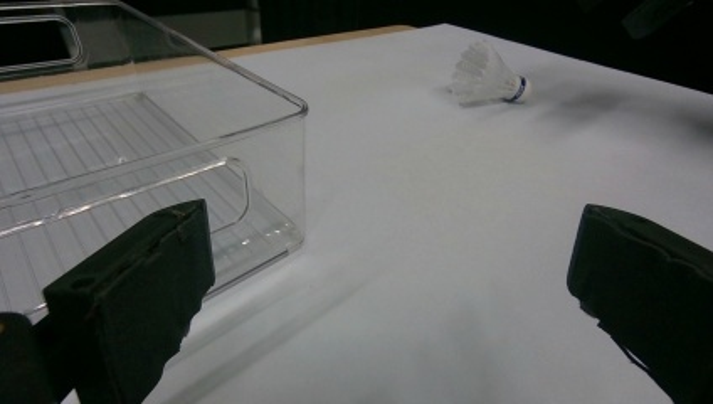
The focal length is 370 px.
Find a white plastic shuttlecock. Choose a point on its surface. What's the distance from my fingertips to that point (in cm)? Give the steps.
Where the fingertips would meet: pixel (387, 226), depth ~ 11.4 cm
White plastic shuttlecock: pixel (486, 81), depth ~ 36.0 cm
Forward = object depth - fingertip depth = 36.0 - 11.4 = 24.6 cm
Right of the fingertips ~ 11.9 cm
Down from the fingertips ~ -12.7 cm
Distance = sqrt(forward**2 + right**2 + down**2) = sqrt(24.6**2 + 11.9**2 + (-12.7)**2) = 30.1 cm
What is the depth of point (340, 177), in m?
0.26
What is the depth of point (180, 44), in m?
0.22
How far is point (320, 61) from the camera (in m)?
0.45
